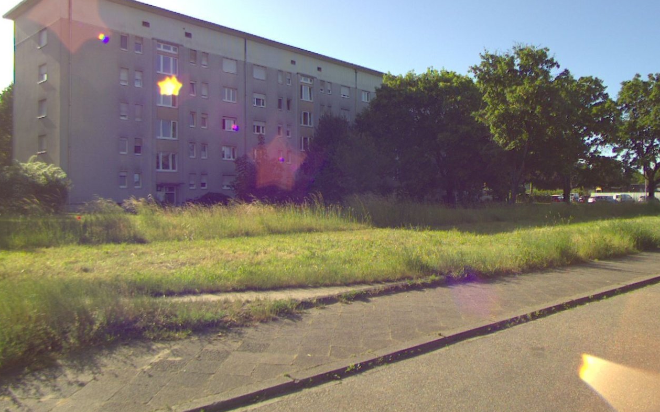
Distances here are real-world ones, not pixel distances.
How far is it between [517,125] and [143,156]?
28.8 meters

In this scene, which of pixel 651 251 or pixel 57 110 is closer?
pixel 651 251

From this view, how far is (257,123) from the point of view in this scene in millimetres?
51129

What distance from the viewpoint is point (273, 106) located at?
52453 mm

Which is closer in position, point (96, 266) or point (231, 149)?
point (96, 266)

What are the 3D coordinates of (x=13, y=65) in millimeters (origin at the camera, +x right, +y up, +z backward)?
(-27062, 11575, -44121)

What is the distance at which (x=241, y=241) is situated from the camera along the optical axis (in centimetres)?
1295

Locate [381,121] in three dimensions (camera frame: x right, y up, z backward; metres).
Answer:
(5.02, 7.96, -50.28)

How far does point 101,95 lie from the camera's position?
39.6 meters

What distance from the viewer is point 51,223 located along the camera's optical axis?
14.8 meters

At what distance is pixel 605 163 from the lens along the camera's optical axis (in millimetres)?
63531

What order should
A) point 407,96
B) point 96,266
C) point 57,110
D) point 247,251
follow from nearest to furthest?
point 96,266
point 247,251
point 57,110
point 407,96

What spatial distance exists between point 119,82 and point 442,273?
38281mm

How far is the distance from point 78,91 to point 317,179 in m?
18.9

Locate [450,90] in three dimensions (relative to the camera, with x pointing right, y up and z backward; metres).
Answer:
(11.00, 10.18, -47.29)

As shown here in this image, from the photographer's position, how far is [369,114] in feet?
165

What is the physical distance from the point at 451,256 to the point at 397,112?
4091 cm

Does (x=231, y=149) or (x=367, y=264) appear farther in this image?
(x=231, y=149)

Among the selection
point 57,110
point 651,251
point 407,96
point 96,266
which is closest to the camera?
point 96,266

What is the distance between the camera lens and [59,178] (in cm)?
3391

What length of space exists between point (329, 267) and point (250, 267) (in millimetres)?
1271

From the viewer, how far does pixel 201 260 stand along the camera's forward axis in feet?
30.9

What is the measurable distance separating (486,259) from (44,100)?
39548mm
